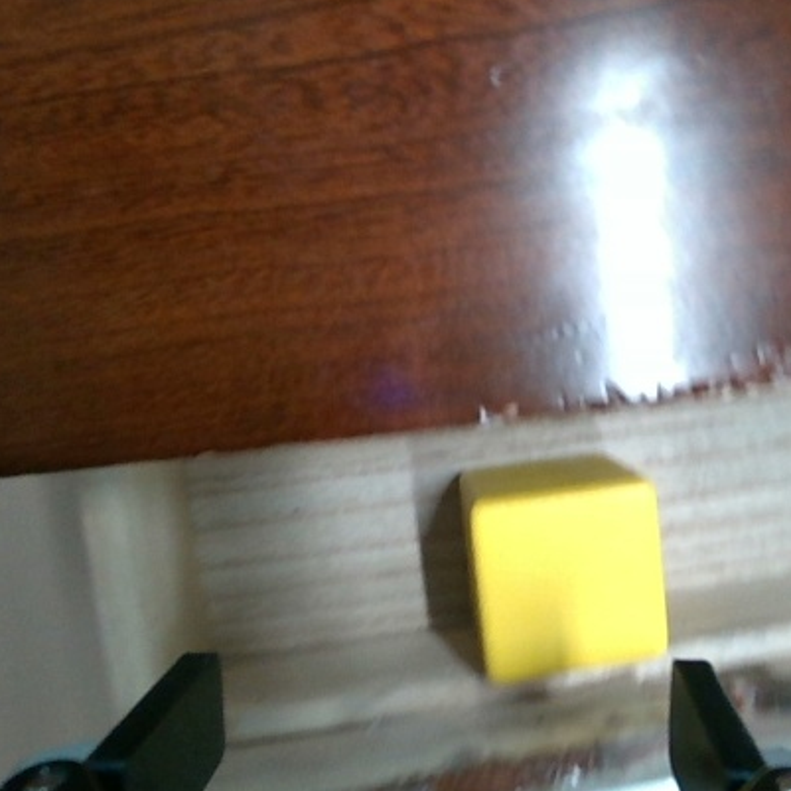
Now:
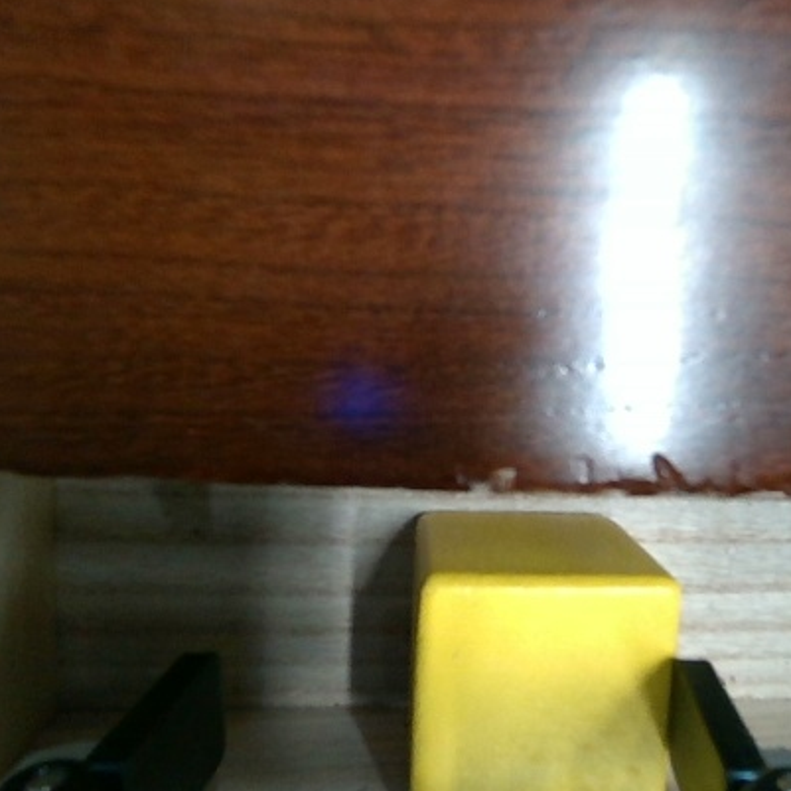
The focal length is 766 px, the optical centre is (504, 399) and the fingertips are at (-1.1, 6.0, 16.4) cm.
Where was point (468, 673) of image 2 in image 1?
[511, 567]
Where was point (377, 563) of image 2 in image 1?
[434, 514]
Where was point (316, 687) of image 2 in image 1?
[403, 615]
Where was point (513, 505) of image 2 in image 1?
[529, 454]
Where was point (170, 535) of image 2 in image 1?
[277, 516]
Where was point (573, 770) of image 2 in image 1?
[599, 627]
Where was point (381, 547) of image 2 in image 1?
[435, 502]
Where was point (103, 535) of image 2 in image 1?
[227, 524]
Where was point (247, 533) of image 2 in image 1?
[333, 506]
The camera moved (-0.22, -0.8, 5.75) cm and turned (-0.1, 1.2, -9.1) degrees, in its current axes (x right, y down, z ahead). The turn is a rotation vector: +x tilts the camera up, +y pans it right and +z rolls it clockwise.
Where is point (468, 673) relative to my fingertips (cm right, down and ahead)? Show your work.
Same point in image 1: (511, 567)
Lens distortion: small
Without the rotation = (511, 567) rotated by (0.1, -1.2, 9.1) degrees = (468, 563)
Disparity in y = 563 - 673 = -110 px
Pixels from centre = 563 - 399 = 164 px
Depth = (focal length * move down - pixels from centre * move ahead) / disparity = (766 * (-0.8) - 164 * 5.75) / (-110) = (-612.8 - 943) / (-110) = -1555.8 / (-110) = 14.1 cm
Right of the camera = (x - centre x) * depth / focal length = (468 - 504) * 14.1 / 766 = -0.7 cm
Down from the camera = (y - centre y) * depth / focal length = (673 - 399) * 14.1 / 766 = 5.0 cm
From the fingertips = (right, down, depth) - fingertips = (-0.7, 5.0, 14.1) - (-1.1, 6.0, 16.4) = (0.4, -1.0, -2.3) cm
If I closed now, would that point be between the fingertips? maybe
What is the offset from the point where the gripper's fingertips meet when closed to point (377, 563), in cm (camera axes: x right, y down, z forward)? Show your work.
Same point in image 1: (434, 514)
Lens distortion: small
Without the rotation = (434, 514) rotated by (0.1, -1.2, 9.1) degrees = (401, 499)
Disparity in y = 499 - 563 = -64 px
Pixels from centre = 499 - 399 = 100 px
Depth = (focal length * move down - pixels from centre * move ahead) / disparity = (766 * (-0.8) - 100 * 5.75) / (-64) = (-612.8 - 575) / (-64) = -1187.8 / (-64) = 18.6 cm
Right of the camera = (x - centre x) * depth / focal length = (377 - 504) * 18.6 / 766 = -3.1 cm
Down from the camera = (y - centre y) * depth / focal length = (563 - 399) * 18.6 / 766 = 4.0 cm
From the fingertips = (right, down, depth) - fingertips = (-3.1, 4.0, 18.6) - (-1.1, 6.0, 16.4) = (-2.0, -2.0, 2.2) cm
If I closed now, would that point be between the fingertips? no
